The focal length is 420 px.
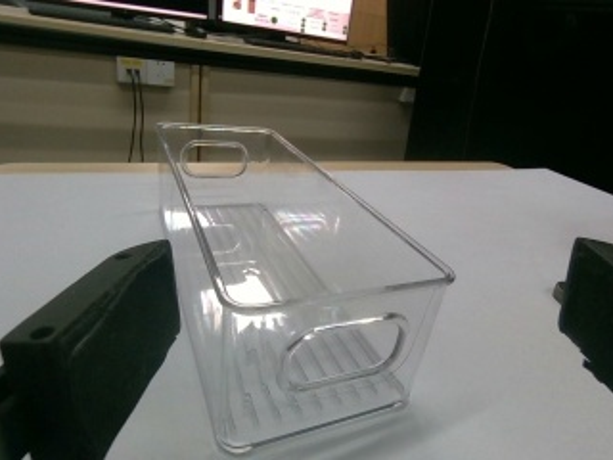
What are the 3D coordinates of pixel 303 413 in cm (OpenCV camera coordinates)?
(-0.1, 7.6, 17.2)

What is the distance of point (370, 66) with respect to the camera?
1.39 metres

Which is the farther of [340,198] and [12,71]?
[12,71]

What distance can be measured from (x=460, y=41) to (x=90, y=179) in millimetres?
1419

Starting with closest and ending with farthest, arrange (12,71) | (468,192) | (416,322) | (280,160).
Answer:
1. (416,322)
2. (280,160)
3. (468,192)
4. (12,71)

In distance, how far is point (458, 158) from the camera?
164.8 centimetres

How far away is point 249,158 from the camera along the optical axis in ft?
1.19

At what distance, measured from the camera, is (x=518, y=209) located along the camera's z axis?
1.602ft

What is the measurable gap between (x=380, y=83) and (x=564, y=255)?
1.13 m

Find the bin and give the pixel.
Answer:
(295, 288)

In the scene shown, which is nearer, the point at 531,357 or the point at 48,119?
the point at 531,357

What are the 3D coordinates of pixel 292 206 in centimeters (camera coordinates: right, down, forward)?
(-1.1, -1.9, 32.5)

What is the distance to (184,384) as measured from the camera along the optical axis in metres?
0.20

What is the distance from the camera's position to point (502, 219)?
1.472ft

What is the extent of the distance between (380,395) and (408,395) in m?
0.02

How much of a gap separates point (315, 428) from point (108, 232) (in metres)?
0.22

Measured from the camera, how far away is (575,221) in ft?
1.57

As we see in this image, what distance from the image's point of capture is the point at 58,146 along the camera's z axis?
1337mm
